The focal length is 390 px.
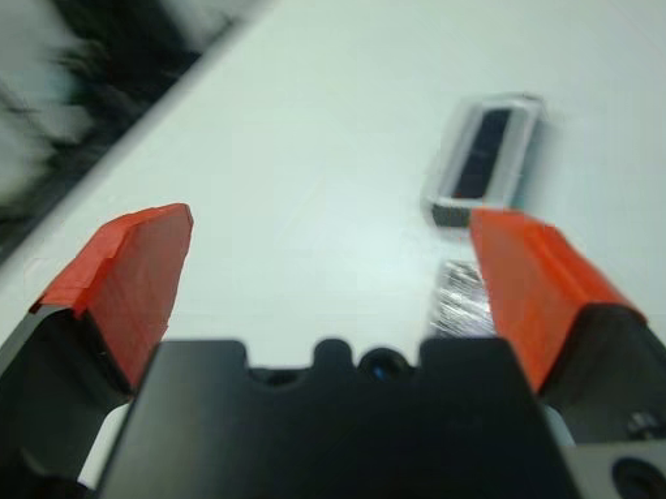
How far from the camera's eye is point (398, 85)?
386 mm

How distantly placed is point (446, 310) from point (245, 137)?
11.91 inches

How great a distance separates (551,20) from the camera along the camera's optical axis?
363 millimetres

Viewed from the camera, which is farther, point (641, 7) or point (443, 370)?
point (641, 7)

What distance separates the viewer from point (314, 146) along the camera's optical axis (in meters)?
0.372

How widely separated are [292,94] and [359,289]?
0.955 ft

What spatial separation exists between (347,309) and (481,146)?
0.142 m

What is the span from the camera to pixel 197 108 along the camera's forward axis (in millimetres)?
522

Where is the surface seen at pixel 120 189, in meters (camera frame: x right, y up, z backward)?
(-0.245, 0.069, -0.453)

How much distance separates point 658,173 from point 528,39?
195mm

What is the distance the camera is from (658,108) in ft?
0.846

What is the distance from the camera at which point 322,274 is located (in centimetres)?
27.6

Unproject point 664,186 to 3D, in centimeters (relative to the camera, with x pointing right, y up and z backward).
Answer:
(18.8, 3.6, -22.1)

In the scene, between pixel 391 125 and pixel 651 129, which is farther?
pixel 391 125

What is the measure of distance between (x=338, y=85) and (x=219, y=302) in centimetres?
27.4

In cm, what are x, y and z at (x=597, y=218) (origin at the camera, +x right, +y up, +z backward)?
(15.1, 1.8, -22.4)

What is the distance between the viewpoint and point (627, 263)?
0.202 meters

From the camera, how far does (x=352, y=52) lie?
1.525ft

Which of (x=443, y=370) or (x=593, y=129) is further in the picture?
(x=593, y=129)

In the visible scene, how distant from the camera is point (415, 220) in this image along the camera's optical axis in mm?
275

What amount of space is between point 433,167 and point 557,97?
0.107 metres

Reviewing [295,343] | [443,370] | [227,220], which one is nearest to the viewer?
[443,370]

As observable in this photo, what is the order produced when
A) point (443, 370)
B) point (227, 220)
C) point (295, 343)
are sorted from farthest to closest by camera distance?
point (227, 220) > point (295, 343) > point (443, 370)
